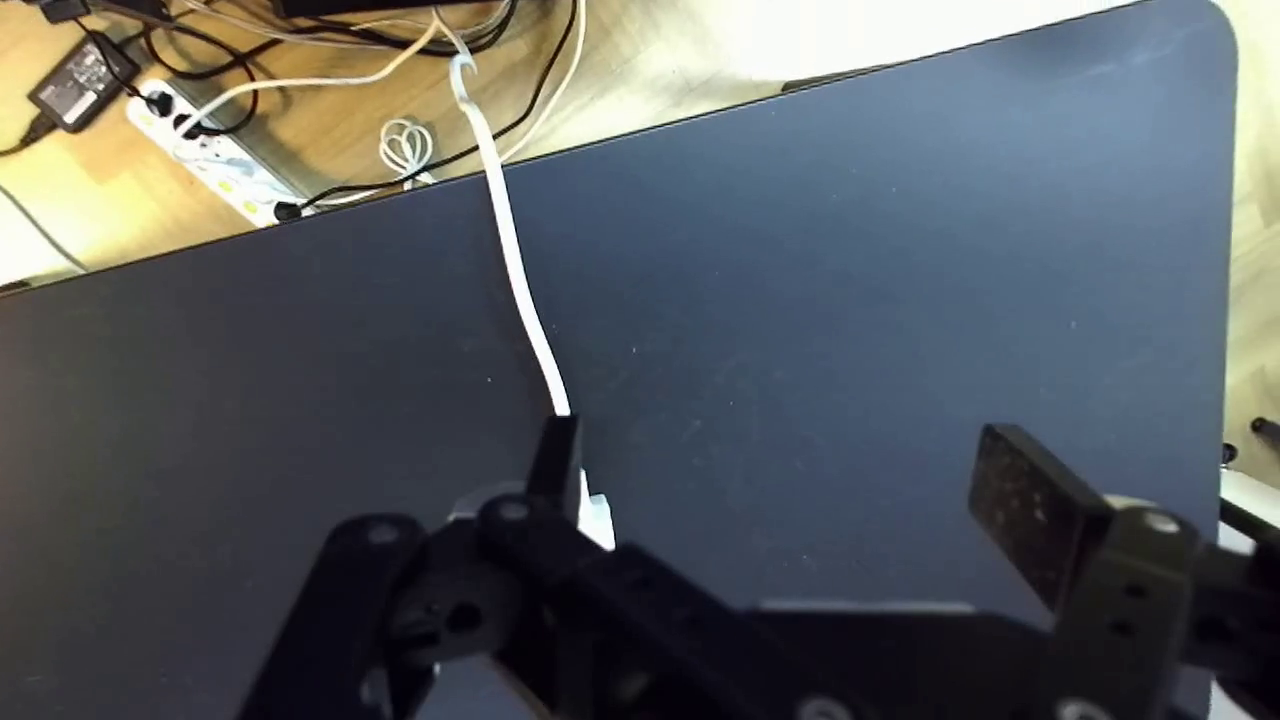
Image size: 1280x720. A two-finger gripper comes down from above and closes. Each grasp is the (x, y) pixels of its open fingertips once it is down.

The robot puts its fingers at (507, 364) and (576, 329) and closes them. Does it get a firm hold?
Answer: Yes

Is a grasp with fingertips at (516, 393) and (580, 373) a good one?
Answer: No

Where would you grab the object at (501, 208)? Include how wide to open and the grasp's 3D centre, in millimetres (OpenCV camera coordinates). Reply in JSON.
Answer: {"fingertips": [[499, 305], [549, 292]], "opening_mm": 32, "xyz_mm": [-77, -41, 468]}

